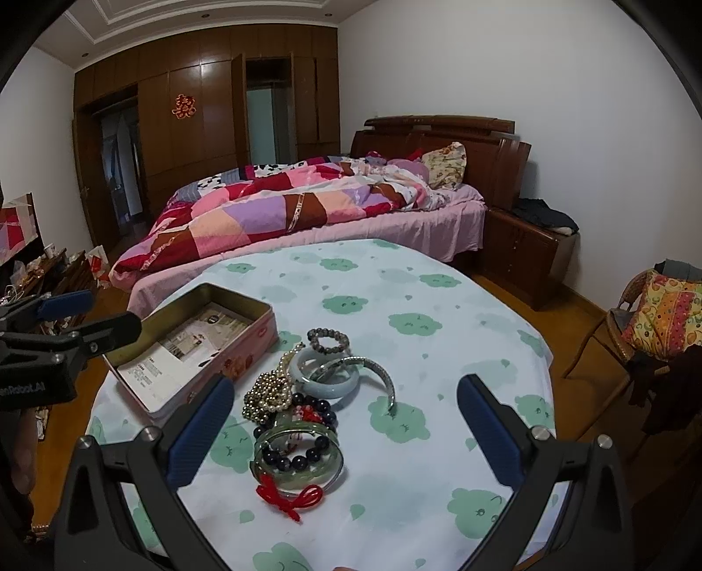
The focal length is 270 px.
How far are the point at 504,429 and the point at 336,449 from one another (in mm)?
164

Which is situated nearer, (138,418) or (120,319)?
(120,319)

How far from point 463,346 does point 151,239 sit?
1178 mm

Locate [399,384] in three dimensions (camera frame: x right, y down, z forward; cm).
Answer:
(6.0, 9.0, 27.0)

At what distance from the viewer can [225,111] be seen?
243.6 centimetres

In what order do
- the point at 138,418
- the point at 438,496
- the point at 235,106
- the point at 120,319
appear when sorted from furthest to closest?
1. the point at 235,106
2. the point at 138,418
3. the point at 438,496
4. the point at 120,319

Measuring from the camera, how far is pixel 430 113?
187.6 centimetres

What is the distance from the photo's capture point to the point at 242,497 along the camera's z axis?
0.164 meters

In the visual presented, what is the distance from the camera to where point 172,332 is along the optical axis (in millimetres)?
337

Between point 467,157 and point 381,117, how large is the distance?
1.291m

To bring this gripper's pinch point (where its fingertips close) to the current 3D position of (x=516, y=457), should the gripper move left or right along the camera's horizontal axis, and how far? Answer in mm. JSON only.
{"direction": "right", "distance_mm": 49}

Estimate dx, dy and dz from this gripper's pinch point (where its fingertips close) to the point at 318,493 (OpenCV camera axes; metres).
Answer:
(-0.020, 0.113, 0.038)

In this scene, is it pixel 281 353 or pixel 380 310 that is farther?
pixel 380 310

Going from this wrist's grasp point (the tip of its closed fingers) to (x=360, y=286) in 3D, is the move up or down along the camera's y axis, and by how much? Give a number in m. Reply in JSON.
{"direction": "up", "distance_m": 0.058}

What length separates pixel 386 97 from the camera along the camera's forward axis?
2.252 meters

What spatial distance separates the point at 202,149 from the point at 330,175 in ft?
7.315

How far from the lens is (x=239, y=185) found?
47.88 inches

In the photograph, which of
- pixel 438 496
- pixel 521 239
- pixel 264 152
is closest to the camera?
pixel 438 496

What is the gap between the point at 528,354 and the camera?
27.4 cm

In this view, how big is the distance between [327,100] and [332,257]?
11.638ft

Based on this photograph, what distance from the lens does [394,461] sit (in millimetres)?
194

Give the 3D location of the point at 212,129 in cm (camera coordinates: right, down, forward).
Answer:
(-156.8, -204.0, 247.8)

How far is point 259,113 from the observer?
10.521 feet

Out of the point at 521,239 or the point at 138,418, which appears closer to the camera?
the point at 138,418

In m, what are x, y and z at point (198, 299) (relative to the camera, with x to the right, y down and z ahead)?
(-0.223, -0.001, 0.375)

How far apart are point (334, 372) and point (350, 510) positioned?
139mm

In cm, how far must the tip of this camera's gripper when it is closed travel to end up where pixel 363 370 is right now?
17.0
